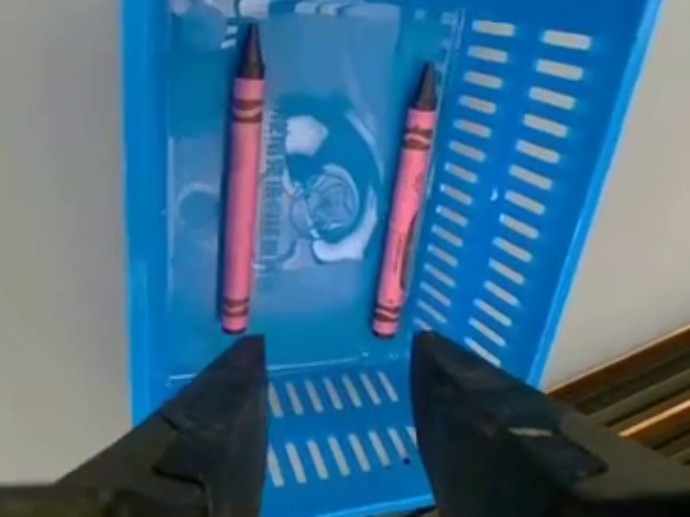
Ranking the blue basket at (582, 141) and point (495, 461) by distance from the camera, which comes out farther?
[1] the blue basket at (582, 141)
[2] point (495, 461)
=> 1
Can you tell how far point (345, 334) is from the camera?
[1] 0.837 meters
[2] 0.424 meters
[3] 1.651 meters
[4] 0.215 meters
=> 4
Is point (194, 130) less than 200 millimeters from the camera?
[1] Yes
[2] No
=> 1
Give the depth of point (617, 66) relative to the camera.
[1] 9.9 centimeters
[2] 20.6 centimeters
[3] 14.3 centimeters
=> 3
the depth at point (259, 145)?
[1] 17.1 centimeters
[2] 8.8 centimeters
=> 1
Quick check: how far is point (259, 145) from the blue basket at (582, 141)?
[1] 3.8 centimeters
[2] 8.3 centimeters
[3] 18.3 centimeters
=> 2
